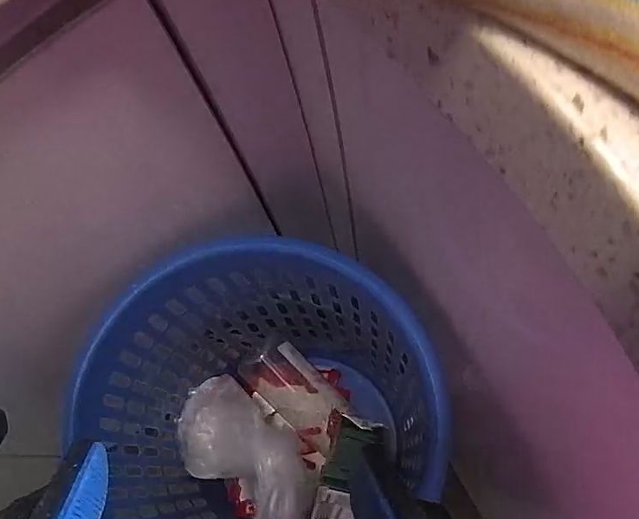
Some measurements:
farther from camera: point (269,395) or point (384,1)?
Point (269,395), by depth.

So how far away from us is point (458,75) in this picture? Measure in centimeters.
I'd say 9.4 cm.

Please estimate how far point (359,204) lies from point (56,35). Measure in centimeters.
The distance is about 21.1 cm.

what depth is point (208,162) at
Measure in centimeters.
About 31.8 cm.

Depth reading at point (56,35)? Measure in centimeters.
About 18.6 cm from the camera.

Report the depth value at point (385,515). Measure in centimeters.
Point (385,515) sits about 9.3 cm away.

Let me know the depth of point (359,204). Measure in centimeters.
34.3 cm or so.

